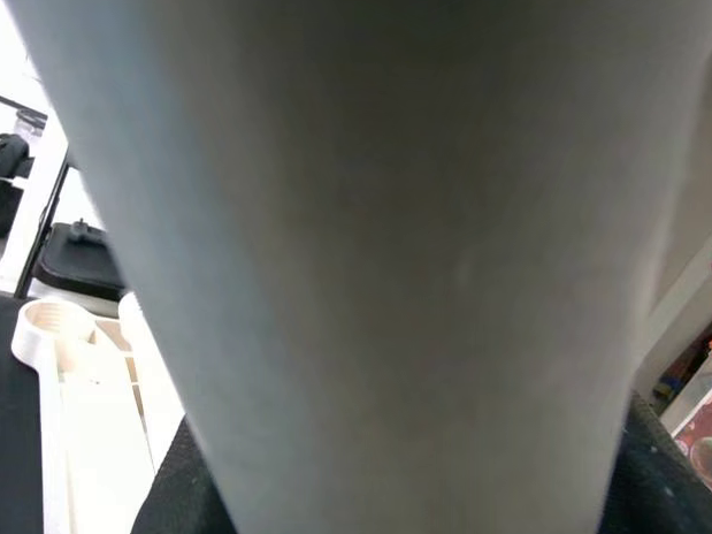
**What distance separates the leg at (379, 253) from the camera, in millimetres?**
About 46 millimetres

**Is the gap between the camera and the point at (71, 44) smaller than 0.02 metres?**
Nope

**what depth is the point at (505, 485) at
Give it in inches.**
About 2.2 inches

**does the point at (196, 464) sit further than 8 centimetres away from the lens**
Nope

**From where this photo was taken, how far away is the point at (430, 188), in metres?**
About 0.043 metres

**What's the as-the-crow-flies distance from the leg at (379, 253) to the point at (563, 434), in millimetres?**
About 33 millimetres

